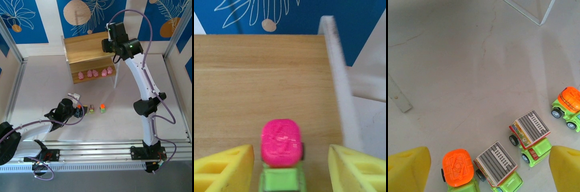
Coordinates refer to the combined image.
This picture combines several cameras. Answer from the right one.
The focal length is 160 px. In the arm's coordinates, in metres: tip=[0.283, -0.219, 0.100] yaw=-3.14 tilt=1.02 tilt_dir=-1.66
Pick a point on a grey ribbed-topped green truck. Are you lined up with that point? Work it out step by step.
Grey ribbed-topped green truck: at (496, 163)
Spot straight below the gripper: (481, 166)
Offset right in the image ≈ 0.013 m
Offset up in the image ≈ 0.003 m
Image right, in the arm's axes = (cos(yaw), sin(yaw)) = (cos(-3.14), sin(-3.14)) = (-1.000, -0.002)
Image up, in the arm's axes = (-sin(yaw), cos(yaw)) = (0.002, -1.000)
Move = offset right × image right + offset up × image up = 0.013 × (-1.000, -0.002) + 0.003 × (0.002, -1.000) = (-0.013, -0.003) m
Goal = tip + move = (0.283, -0.219) + (-0.013, -0.003) = (0.270, -0.222) m
Length of the move = √((-0.013)² + (-0.003)²) = 0.013 m
Lined up (within 0.02 m)? 0.013 < 0.02, so yes
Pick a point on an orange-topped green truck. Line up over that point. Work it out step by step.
Orange-topped green truck: at (458, 168)
Spot straight below the gripper: (481, 166)
Offset right in the image ≈ -0.020 m
Offset up in the image ≈ -0.001 m
Image right, in the arm's axes = (cos(yaw), sin(yaw)) = (cos(-3.14), sin(-3.14)) = (-1.000, -0.002)
Image up, in the arm's axes = (-sin(yaw), cos(yaw)) = (0.002, -1.000)
Move = offset right × image right + offset up × image up = -0.020 × (-1.000, -0.002) + (-0.001) × (0.002, -1.000) = (0.020, 0.001) m
Goal = tip + move = (0.283, -0.219) + (0.020, 0.001) = (0.303, -0.218) m
Length of the move = √(0.020² + 0.001²) = 0.02002 m
Lined up to begin with (within 0.02 m)? 0.02002 ≥ 0.02, so no
